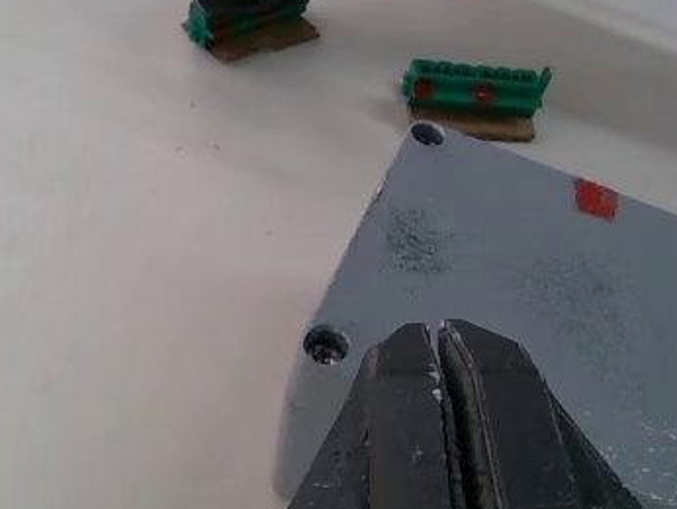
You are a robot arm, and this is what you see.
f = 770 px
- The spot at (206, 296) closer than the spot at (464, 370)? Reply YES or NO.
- NO
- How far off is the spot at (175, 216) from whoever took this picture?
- Measured from the camera, the spot at (175, 216) is 8.1 inches away.
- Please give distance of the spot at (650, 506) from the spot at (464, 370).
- A straight line from the spot at (650, 506) to the spot at (464, 370) would be 2.6 inches long.
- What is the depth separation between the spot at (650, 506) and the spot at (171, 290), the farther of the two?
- The spot at (171, 290) sits deeper in the scene than the spot at (650, 506), by 2.6 inches.
